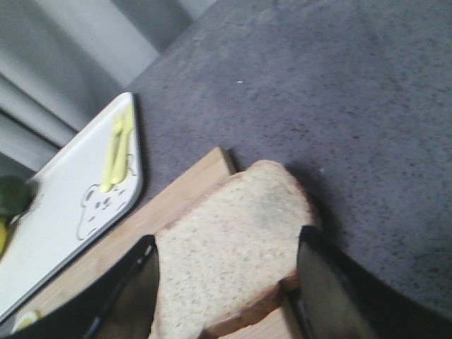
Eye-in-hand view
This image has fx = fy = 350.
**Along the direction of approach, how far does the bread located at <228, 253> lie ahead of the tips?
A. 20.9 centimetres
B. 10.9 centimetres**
B

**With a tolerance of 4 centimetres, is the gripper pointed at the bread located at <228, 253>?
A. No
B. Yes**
A

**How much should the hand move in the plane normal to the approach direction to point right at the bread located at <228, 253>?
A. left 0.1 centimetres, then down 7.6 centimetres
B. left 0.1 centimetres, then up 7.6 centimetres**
A

